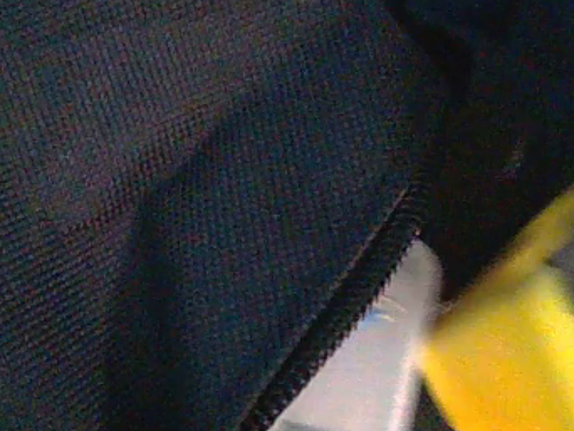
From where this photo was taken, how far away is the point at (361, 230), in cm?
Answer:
9.4 centimeters
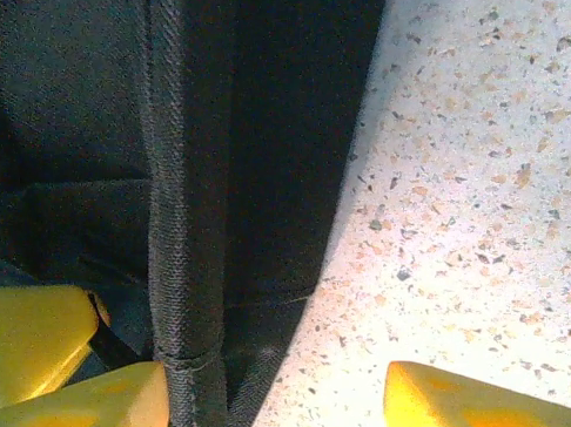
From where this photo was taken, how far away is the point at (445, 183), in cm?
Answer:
13.3 centimeters
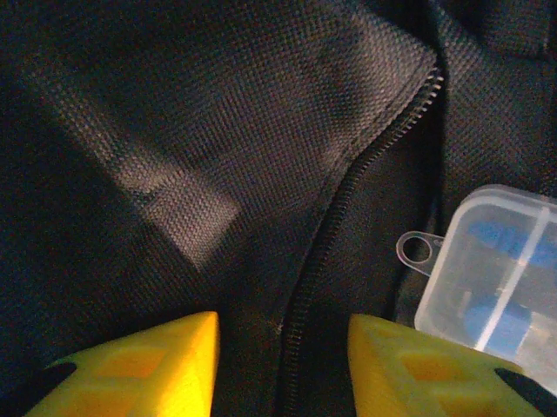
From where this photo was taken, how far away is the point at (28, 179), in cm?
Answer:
6.3 centimeters
